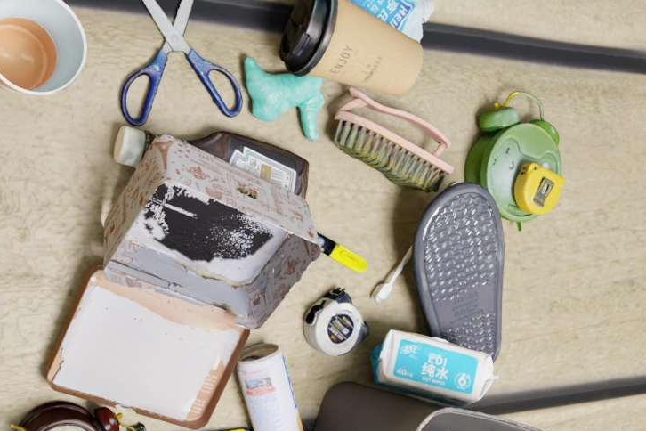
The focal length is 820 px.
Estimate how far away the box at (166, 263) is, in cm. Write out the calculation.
Edges: (286, 150), (180, 425)
Real size ≈ 28.9 cm
Size in the image = √((286 - 180)² + (425 - 150)²) = 295 px
Depth = focal length · real size / size in the image = 820 · 28.9 / 295 = 80.3 cm
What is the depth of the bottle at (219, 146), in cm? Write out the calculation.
Edges: (116, 138), (308, 171)
Real size ≈ 19.5 cm
Size in the image = √((308 - 116)² + (171 - 138)²) = 195 px
Depth = focal length · real size / size in the image = 820 · 19.5 / 195 = 82.0 cm
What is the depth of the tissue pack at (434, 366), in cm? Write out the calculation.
Edges: (372, 352), (492, 383)
Real size ≈ 14.2 cm
Size in the image = √((492 - 372)² + (383 - 352)²) = 124 px
Depth = focal length · real size / size in the image = 820 · 14.2 / 124 = 93.9 cm
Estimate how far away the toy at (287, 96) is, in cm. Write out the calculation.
Edges: (244, 80), (324, 104)
Real size ≈ 8.7 cm
Size in the image = √((324 - 244)² + (104 - 80)²) = 84 px
Depth = focal length · real size / size in the image = 820 · 8.7 / 84 = 84.9 cm
